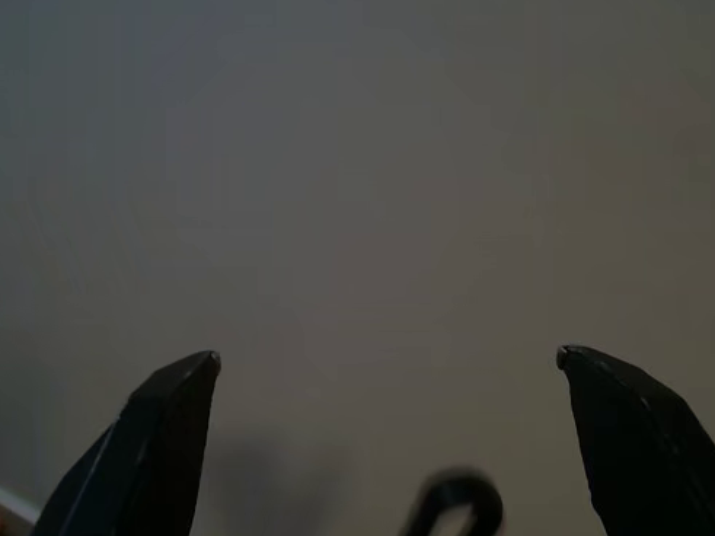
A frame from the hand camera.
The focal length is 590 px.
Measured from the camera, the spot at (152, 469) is 0.075 m away.
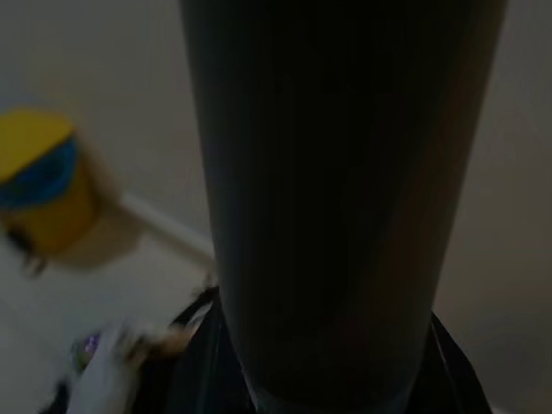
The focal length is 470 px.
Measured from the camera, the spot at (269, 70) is 0.045 m away.
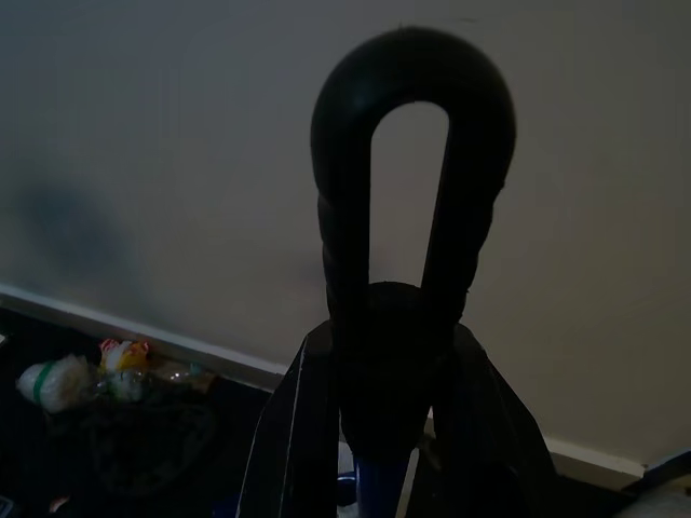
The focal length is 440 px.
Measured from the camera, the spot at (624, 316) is 0.385 m away.
